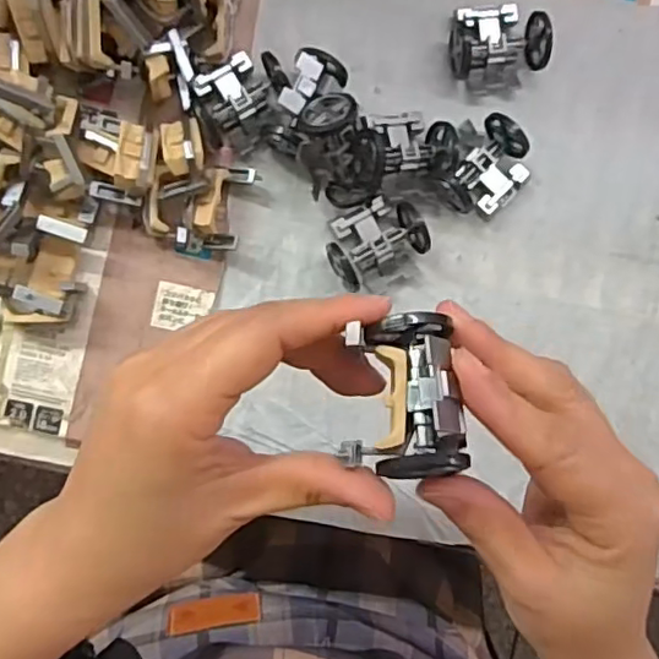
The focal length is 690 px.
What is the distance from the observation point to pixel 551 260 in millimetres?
375

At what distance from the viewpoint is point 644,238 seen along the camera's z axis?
0.381 metres

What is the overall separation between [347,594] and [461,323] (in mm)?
300

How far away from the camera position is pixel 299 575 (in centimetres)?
45.8

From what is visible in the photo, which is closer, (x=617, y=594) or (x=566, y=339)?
(x=617, y=594)

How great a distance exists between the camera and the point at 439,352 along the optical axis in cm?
19.2

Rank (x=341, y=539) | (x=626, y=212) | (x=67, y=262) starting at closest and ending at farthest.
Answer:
(x=67, y=262), (x=626, y=212), (x=341, y=539)

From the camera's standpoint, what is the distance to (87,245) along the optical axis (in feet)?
1.139

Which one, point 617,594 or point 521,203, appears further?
point 521,203

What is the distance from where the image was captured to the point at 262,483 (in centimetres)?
20.7

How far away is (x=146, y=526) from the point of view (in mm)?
202

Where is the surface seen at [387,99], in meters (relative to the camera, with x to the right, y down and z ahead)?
(0.031, -0.120, 0.371)

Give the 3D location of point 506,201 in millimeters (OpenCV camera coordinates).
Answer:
(93, -67, 366)

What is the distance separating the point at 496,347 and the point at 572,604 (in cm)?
8.5

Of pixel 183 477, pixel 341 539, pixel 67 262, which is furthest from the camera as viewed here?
pixel 341 539

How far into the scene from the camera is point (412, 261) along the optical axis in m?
0.363

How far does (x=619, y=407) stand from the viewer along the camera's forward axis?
1.216 ft

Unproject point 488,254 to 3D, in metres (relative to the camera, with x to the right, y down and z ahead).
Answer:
(0.085, -0.040, 0.372)

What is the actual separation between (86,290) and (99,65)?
0.344 feet

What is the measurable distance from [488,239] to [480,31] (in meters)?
0.105

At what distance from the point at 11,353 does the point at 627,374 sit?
32.2 centimetres

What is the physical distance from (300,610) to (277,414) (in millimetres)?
126

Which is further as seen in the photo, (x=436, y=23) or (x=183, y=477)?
(x=436, y=23)
